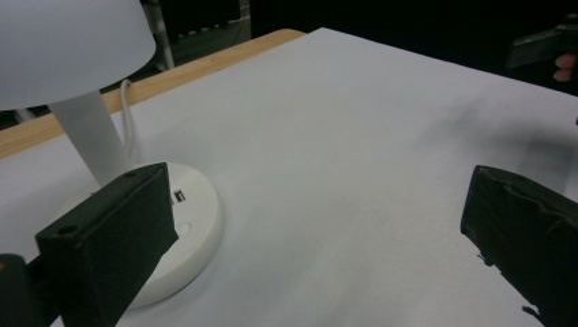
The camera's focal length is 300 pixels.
Figure out the depth difference between pixel <104, 86> and the closer pixel <537, 285>
Round it. Spell it out.
five centimetres

Figure out the depth difference between pixel <228, 51> and the closer pixel <63, 53>
Round it. Spell it out.
forty-four centimetres

Figure out the depth difference between pixel <420, 274> and the closer pixel <123, 211>
Round it. Spell it out.
fourteen centimetres

Pixel <291, 166> — depth? Round it. Spell it out.
twenty-nine centimetres

Pixel <123, 211> and pixel <104, 86>: distance? Round it. Spell it out.
seven centimetres

